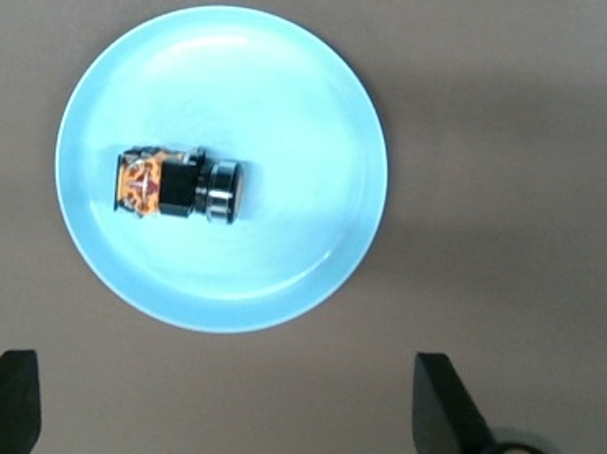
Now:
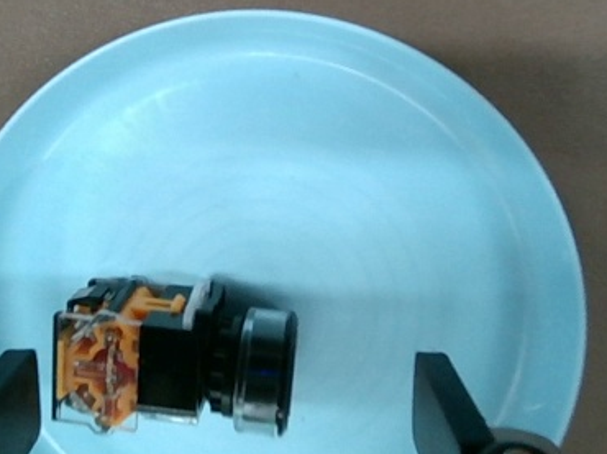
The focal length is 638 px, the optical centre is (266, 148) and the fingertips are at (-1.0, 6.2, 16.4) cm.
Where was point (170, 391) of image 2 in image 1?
[176, 196]
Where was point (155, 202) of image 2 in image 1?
[170, 105]
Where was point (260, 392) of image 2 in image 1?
[219, 200]
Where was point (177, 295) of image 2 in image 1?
[180, 153]
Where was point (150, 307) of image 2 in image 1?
[166, 157]
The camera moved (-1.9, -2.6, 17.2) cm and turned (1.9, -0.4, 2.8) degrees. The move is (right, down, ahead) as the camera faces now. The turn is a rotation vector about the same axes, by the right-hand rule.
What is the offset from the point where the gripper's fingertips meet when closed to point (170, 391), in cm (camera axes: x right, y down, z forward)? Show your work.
Match in image 1: (176, 196)
Lens distortion: small
With the camera's turn undone = (176, 196) rotated by (-1.9, 0.4, -2.8) degrees = (183, 222)
Disparity in y = 222 - 391 = -169 px
Pixels from centre = 222 - 148 = 74 px
Depth = (focal length * move down - pixels from centre * move ahead) / disparity = (638 * (-2.6) - 74 * 17.2) / (-169) = (-1658.8 - 1272.8) / (-169) = -2931.6 / (-169) = 17.3 cm
Right of the camera = (x - centre x) * depth / focal length = (170 - 266) * 17.3 / 638 = -2.6 cm
Down from the camera = (y - centre y) * depth / focal length = (391 - 148) * 17.3 / 638 = 6.6 cm
From the fingertips = (right, down, depth) - fingertips = (-2.6, 6.6, 17.3) - (-1.0, 6.2, 16.4) = (-1.6, 0.4, 0.9) cm
Between the fingers? maybe
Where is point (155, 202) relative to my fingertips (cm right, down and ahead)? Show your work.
Match in image 1: (170, 105)
Lens distortion: small
With the camera's turn undone = (170, 105) rotated by (-1.9, 0.4, -2.8) degrees = (173, 131)
Disparity in y = 131 - 202 = -71 px
Pixels from centre = 131 - 148 = -17 px
Depth = (focal length * move down - pixels from centre * move ahead) / disparity = (638 * (-2.6) - (-17) * 17.2) / (-71) = (-1658.8 - (-292.4)) / (-71) = -1366.4 / (-71) = 19.2 cm
Right of the camera = (x - centre x) * depth / focal length = (155 - 266) * 19.2 / 638 = -3.3 cm
Down from the camera = (y - centre y) * depth / focal length = (202 - 148) * 19.2 / 638 = 1.6 cm
From the fingertips = (right, down, depth) - fingertips = (-3.3, 1.6, 19.2) - (-1.0, 6.2, 16.4) = (-2.3, -4.6, 2.8) cm
Between the fingers? no
